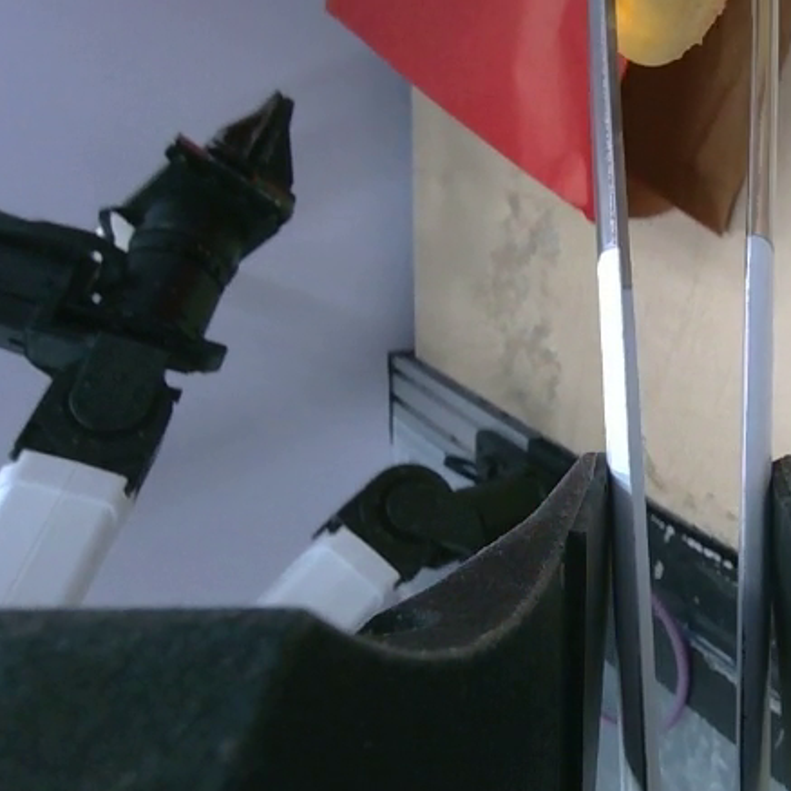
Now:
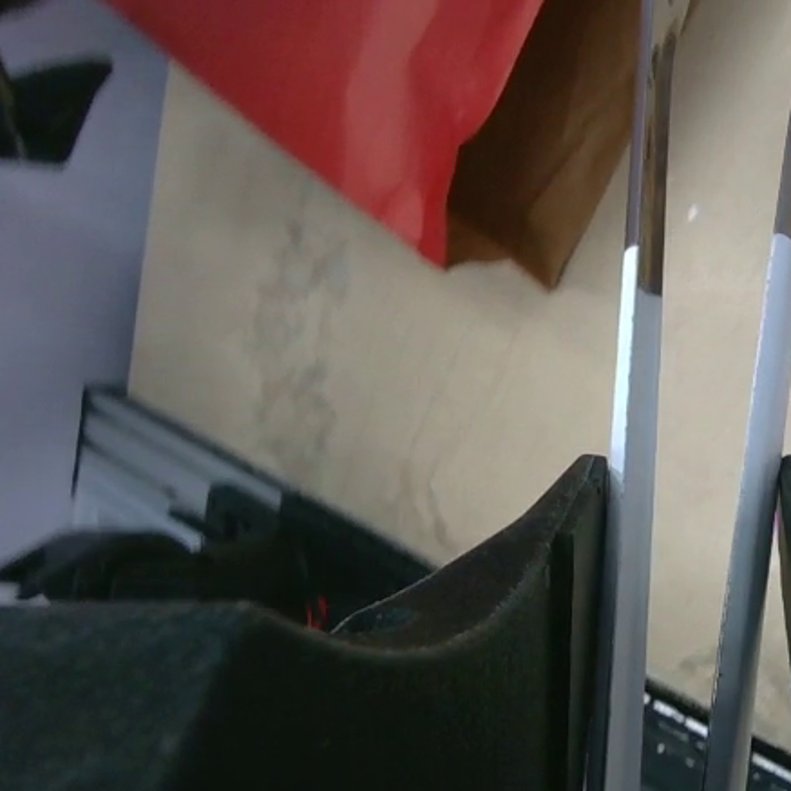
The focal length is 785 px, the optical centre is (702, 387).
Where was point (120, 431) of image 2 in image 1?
[415, 388]
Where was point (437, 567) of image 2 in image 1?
[651, 502]
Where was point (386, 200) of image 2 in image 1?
[555, 172]
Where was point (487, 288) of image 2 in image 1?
[668, 238]
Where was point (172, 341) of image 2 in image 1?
[439, 309]
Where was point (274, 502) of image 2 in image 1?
[523, 445]
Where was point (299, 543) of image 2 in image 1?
[544, 481]
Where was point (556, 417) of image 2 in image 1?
[738, 358]
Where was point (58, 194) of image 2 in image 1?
[347, 195]
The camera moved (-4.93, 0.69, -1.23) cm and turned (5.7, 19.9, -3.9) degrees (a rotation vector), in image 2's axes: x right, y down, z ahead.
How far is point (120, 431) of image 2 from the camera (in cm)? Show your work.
Match in image 1: (415, 388)
Lens distortion: too large to triangulate
Estimated depth: about 62.3 cm
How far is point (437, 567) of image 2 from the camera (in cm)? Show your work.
Match in image 1: (651, 502)
Lens distortion: small
With the camera's turn undone = (651, 502) rotated by (-5.7, -19.9, 3.9) degrees = (343, 584)
Shift in x = 343 - 437 = -94 px
Pixels from centre = 343 - 702 = -359 px
Depth = (focal length * move right - pixels from centre * move ahead) / shift = (785 * (-4.93) - (-359) * (-1.23)) / (-94) = (-3870.05 - 441.57) / (-94) = -4311.62 / (-94) = 45.9 cm
